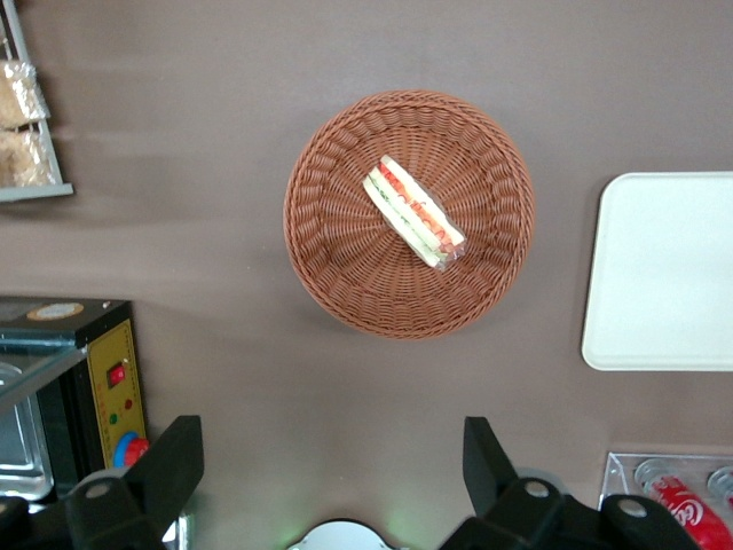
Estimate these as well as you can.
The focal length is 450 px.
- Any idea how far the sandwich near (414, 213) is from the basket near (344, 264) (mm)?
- ~142 mm
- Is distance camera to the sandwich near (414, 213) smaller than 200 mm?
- no
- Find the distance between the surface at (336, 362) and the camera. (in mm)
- ~634 mm
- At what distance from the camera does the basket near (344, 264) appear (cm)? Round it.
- ~58 cm
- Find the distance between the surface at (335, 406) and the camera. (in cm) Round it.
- ~65 cm
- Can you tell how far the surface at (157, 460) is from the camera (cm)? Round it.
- ~12 cm
